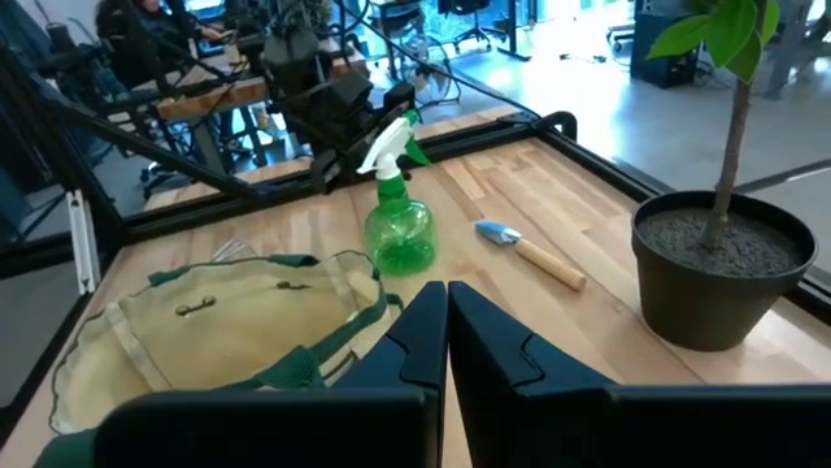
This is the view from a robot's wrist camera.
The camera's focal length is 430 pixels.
1. Is it the handle at (573,278) or the small trowel at (491,229) that's closer to the gripper fingers?
The handle.
2. In camera terms, does the TCP go up or down to point at the dark plant pot at (703,307)?
Down.
3. Still short of the green spray bottle at (399,228) after the jaws advance 90 centimeters straight ahead? Reply YES or NO.
NO.
4. Before grasping the green spray bottle at (399,228), does the gripper need to go left? Reply YES or NO.
YES.
5. How far past the fingertips, in the pointing direction, is the dark plant pot at (703,307), in cm?
About 18.0 centimeters.
6. If the gripper were to line up with the dark plant pot at (703,307), would it shift left or right?
Right.
